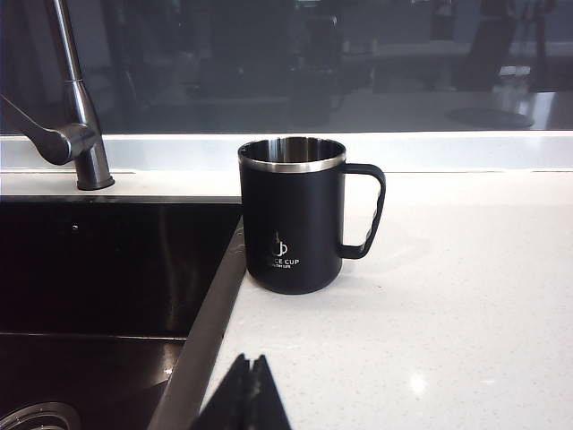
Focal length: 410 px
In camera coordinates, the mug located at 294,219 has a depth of 294 millimeters.
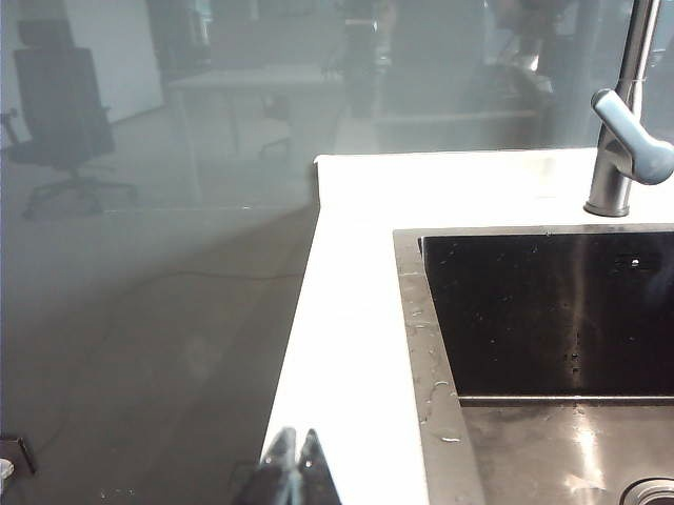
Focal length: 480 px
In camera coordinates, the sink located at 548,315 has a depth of 522 millimeters.
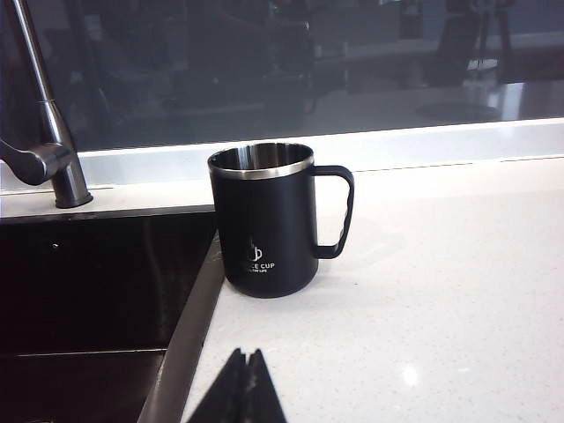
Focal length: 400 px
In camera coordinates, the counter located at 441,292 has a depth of 317 millimeters.
